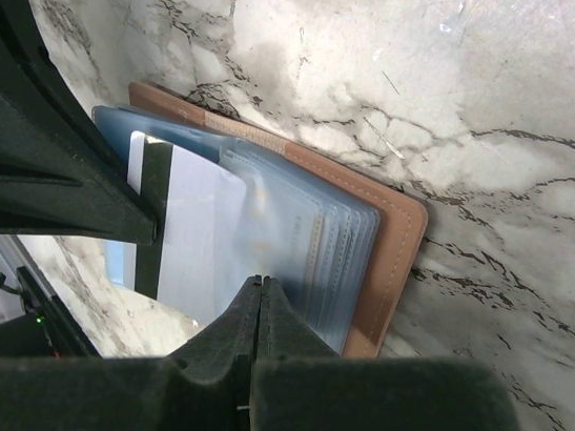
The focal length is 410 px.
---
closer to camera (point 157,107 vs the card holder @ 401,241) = The card holder @ 401,241
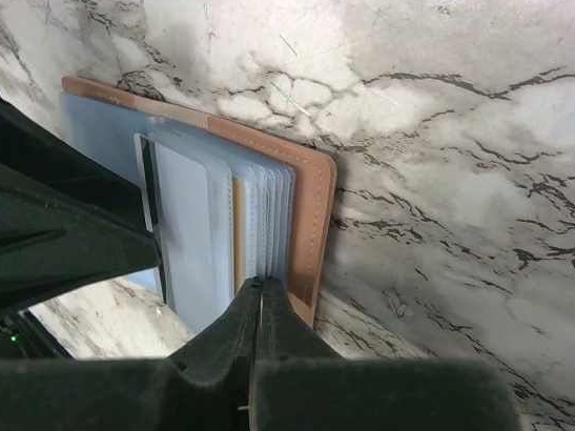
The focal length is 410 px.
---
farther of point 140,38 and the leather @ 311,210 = Point 140,38
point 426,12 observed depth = 3.9 in
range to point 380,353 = 5.8 in
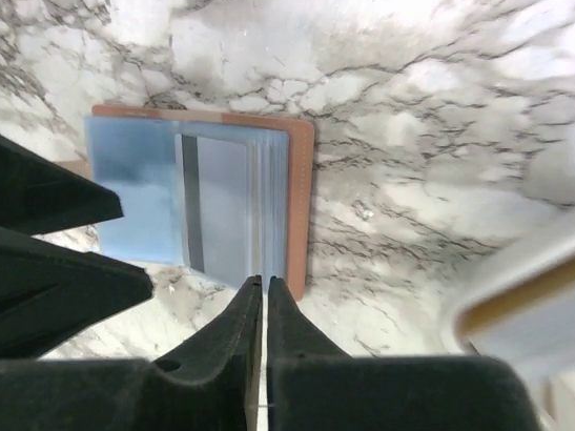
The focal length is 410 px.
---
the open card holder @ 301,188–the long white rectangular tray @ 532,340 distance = 5.0 in
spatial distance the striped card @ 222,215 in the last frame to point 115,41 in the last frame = 5.2 in
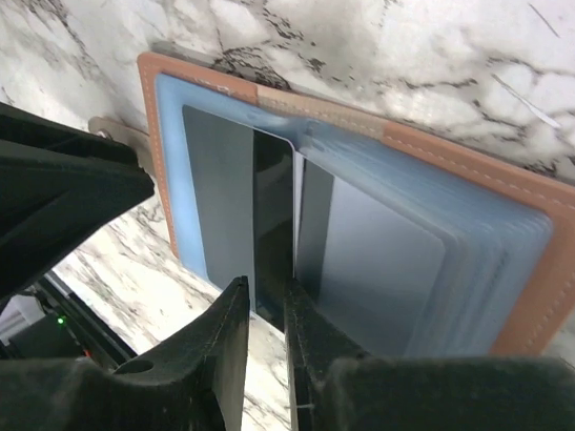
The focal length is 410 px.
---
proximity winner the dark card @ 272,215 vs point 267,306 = The dark card @ 272,215
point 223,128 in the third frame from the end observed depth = 6.0 in
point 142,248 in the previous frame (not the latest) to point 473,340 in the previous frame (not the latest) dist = 8.3 in
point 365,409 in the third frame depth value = 1.2 in
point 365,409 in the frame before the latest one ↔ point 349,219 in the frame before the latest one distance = 7.6 in
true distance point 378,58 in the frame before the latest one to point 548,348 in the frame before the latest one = 5.4 in
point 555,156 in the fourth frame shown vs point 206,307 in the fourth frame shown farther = Point 206,307 in the fourth frame shown
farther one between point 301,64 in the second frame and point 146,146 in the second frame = Point 146,146 in the second frame
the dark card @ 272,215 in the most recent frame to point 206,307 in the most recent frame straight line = 4.7 in
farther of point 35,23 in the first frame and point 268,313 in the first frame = Point 35,23 in the first frame
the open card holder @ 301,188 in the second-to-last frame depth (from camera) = 8.7 in
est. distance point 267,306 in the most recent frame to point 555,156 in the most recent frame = 4.4 in
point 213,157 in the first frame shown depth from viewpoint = 6.4 in
